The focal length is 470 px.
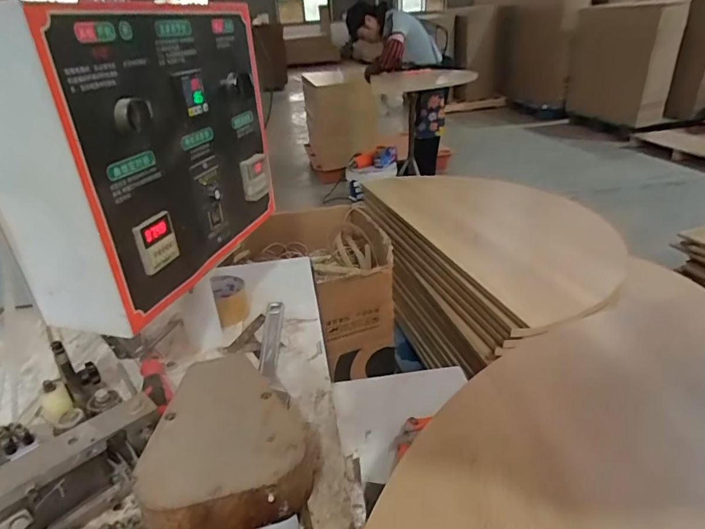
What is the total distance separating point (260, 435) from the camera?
0.338m

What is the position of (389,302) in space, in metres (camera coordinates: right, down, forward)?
(0.078, 0.086, 1.010)

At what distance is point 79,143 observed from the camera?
363 mm

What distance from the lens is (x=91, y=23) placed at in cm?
36.8

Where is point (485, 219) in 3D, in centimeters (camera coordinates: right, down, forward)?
(38.2, -12.2, 137.2)

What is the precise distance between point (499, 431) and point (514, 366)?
3.85 inches

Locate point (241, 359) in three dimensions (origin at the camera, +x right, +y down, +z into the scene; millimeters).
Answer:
(-102, 88, 418)

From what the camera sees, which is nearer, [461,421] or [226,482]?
[226,482]

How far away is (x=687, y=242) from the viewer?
6.181 ft

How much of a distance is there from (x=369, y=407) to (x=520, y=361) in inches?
16.82

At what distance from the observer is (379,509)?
0.368 metres

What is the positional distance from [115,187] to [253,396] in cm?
21.4

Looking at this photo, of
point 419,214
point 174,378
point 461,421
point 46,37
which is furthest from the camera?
point 419,214

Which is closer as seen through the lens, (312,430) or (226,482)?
(226,482)

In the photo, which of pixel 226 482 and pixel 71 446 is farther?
pixel 71 446

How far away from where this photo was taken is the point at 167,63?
0.454 m

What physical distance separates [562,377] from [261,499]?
14.33 inches

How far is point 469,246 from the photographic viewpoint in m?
1.353

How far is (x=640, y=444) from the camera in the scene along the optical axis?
1.435 ft

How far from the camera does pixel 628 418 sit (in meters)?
0.467

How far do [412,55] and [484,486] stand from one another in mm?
2464

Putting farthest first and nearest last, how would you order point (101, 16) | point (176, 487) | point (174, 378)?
point (174, 378) > point (101, 16) > point (176, 487)

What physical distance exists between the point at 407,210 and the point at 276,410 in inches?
44.12
